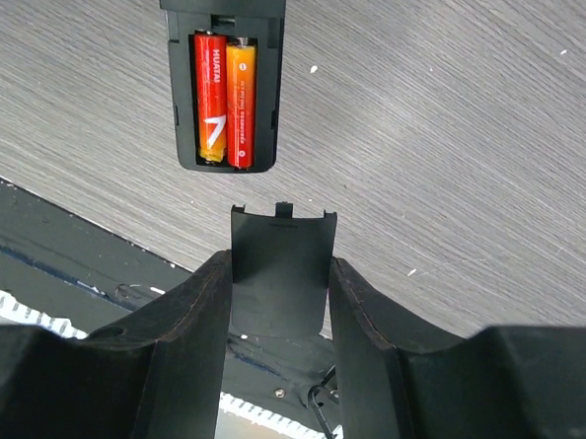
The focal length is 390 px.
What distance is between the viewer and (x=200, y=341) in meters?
0.085

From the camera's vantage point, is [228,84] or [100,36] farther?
[100,36]

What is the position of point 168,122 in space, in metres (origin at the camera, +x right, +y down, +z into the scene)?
(-0.090, -0.070, 0.277)

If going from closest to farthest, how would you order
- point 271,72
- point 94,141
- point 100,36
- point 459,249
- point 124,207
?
point 271,72, point 100,36, point 94,141, point 124,207, point 459,249

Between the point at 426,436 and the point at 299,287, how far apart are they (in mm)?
97

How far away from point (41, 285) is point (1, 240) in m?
0.049

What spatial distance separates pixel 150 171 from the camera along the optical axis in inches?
11.46

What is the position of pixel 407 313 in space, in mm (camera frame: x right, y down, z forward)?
(27, 22, 90)

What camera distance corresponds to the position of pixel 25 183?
0.292 metres

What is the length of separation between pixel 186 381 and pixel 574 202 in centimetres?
34.5

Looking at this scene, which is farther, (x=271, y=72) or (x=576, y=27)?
(x=576, y=27)

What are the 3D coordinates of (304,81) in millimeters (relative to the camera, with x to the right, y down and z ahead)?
(8, -96, 268)

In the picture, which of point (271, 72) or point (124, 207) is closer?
point (271, 72)

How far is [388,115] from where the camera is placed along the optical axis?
27.9cm

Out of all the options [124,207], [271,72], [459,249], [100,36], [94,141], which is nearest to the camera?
[271,72]

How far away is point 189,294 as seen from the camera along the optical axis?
0.099 meters

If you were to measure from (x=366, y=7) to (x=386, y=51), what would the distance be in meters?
0.031

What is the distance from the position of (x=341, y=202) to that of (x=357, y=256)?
2.03 inches

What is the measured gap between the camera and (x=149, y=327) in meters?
0.077

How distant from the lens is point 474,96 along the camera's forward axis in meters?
0.275

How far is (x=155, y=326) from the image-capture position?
0.078 m

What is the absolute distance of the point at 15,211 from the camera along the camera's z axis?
0.983ft

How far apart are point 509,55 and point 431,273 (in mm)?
177
